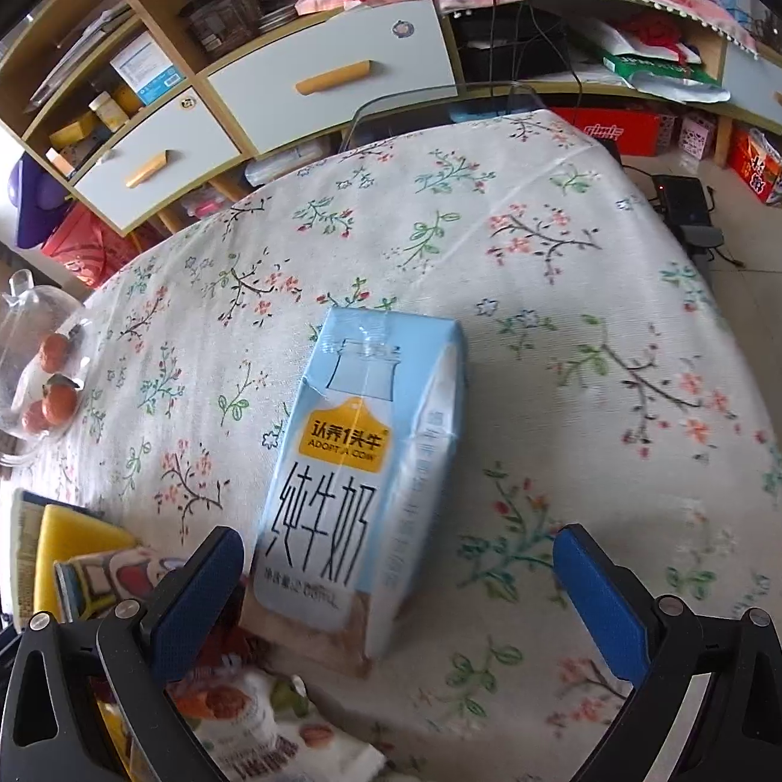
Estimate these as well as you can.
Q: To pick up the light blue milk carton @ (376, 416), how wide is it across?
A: It measures about 5.2 centimetres.
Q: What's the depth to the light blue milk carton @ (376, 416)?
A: That's 11.5 centimetres.
